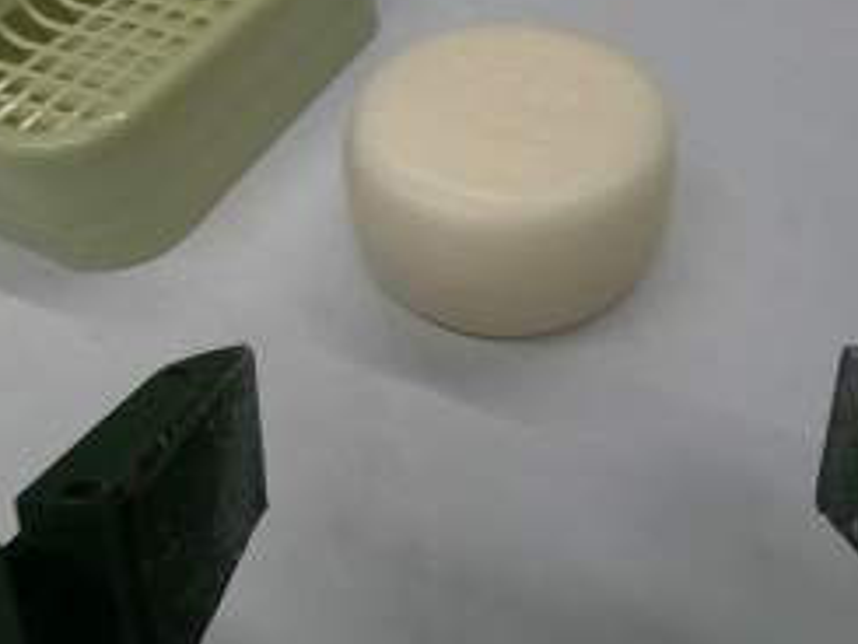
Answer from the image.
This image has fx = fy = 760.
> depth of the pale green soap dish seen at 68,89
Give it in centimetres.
18.6
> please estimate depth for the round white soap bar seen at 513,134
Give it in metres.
0.141
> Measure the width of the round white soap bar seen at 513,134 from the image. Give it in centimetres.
6.0
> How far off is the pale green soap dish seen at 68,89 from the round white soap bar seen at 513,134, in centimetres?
11.9
